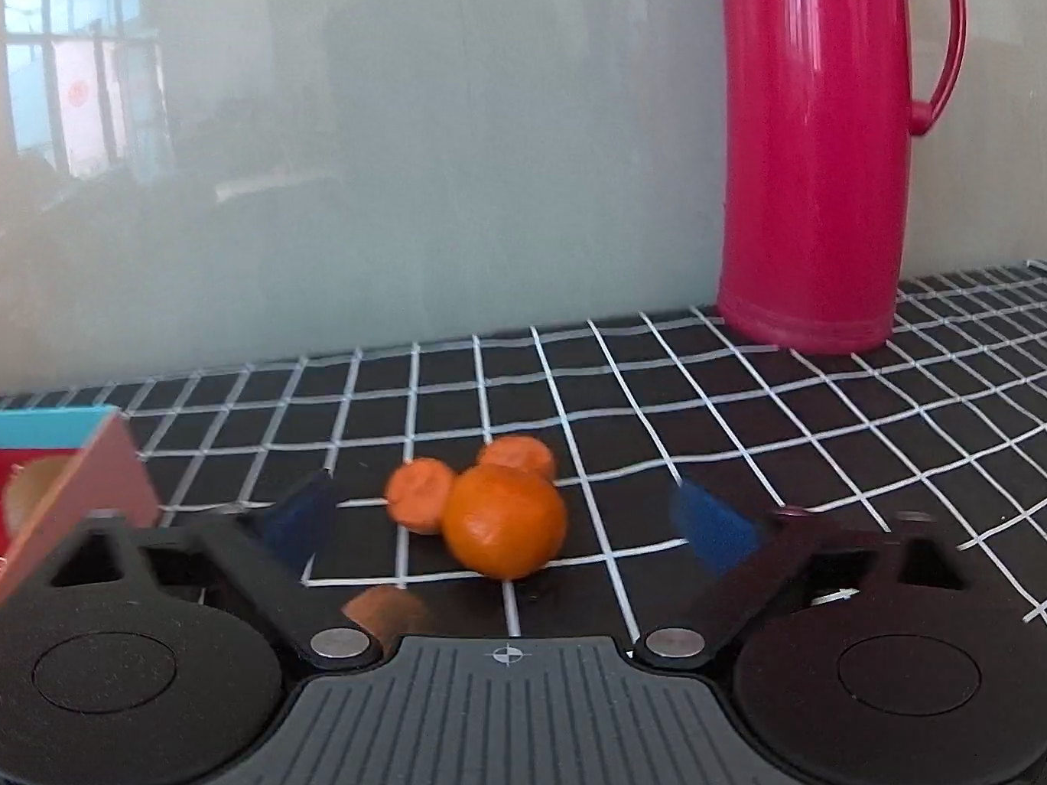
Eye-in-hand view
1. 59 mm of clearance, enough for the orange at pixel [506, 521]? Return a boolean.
True
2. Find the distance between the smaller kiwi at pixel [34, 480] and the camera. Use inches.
6.9 in.
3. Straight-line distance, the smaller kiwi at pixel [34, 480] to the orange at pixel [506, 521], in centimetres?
20.2 cm.
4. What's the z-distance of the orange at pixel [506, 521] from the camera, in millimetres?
179 mm.
